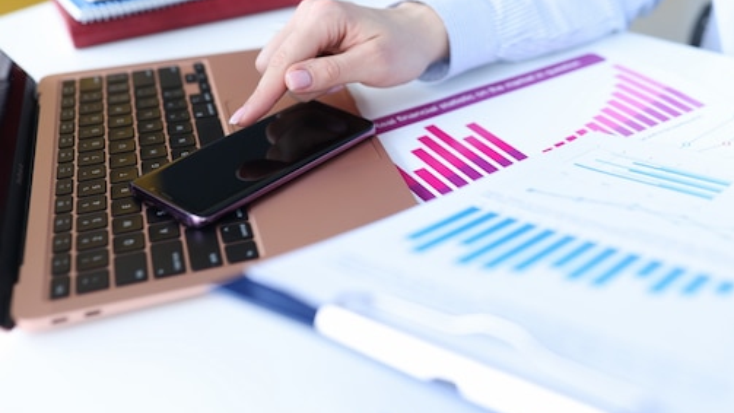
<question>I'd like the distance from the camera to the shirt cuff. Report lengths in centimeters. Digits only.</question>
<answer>98.2</answer>
